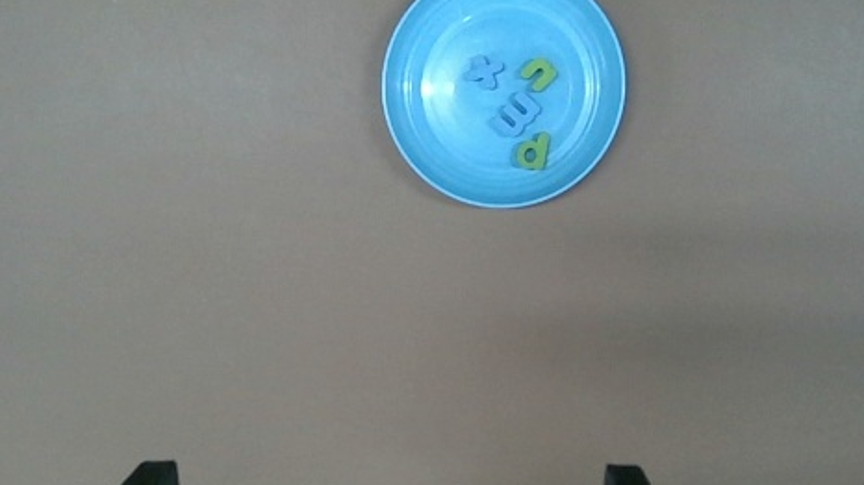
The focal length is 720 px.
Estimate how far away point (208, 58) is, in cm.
62.0
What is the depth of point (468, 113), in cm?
61.2
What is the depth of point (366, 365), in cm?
64.9
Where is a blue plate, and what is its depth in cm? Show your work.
Location: (503, 86)
Opposite edges: (382, 85), (625, 85)
Apparent size = 625 - 382 = 243 px
Physical size ≈ 20.0 cm
Depth = focal length × physical size / apparent size = 720 × 20.0 / 243 = 59.3 cm
